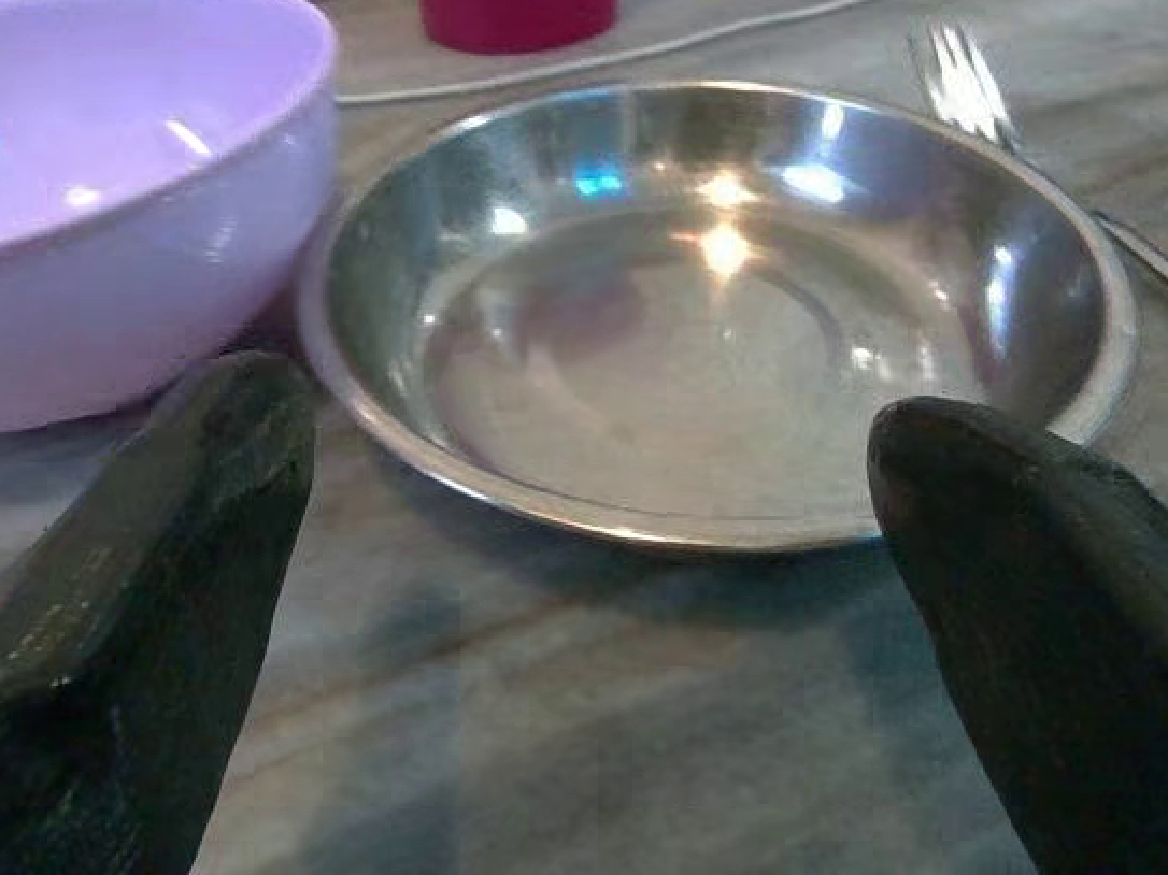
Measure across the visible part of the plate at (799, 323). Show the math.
Real span ≈ 15.0 cm
Endpoints: (300, 280), (1134, 352)
Apparent span = sqrt((1134 - 300)^2 + (352 - 280)^2) = 837 px
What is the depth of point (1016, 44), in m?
0.319
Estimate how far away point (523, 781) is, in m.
0.125
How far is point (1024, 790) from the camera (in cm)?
7.4
